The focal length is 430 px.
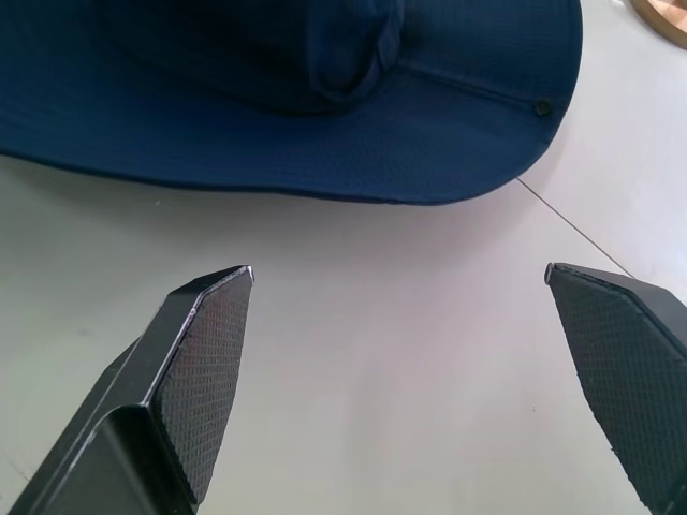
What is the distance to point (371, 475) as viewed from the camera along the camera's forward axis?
0.162 m

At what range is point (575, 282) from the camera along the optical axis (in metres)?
0.089

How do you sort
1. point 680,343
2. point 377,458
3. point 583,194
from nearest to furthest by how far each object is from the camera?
point 680,343, point 377,458, point 583,194

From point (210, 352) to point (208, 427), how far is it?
0.042ft

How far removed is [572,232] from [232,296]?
0.246 meters

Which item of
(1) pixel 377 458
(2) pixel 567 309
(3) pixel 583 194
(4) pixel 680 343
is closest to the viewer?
(4) pixel 680 343

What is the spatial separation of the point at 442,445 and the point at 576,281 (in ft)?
0.365

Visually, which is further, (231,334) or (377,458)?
(377,458)

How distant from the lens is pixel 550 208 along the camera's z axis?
26.2 cm

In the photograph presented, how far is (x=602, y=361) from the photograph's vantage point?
80 millimetres

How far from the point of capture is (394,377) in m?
0.180

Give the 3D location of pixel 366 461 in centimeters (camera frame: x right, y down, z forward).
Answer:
(1.1, 8.0, 16.4)

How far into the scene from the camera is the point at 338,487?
0.156 meters

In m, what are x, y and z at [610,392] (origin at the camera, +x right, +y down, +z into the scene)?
(0.051, 0.025, 0.078)

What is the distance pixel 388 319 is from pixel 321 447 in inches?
2.36

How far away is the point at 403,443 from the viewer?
6.71 inches

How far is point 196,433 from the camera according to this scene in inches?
2.72

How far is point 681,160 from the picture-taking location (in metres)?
0.303

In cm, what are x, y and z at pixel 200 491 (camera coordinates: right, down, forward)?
(-2.3, 3.9, 6.9)

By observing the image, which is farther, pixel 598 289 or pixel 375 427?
pixel 375 427

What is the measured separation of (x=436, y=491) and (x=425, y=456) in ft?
0.043

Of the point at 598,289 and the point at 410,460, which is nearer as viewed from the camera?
the point at 598,289

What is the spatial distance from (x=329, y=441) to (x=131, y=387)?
0.390ft
